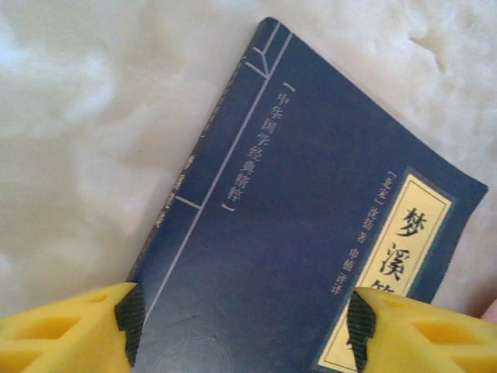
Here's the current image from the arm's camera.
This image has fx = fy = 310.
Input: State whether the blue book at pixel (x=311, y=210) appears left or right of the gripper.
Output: right
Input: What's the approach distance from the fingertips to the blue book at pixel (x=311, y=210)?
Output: approx. 32 millimeters
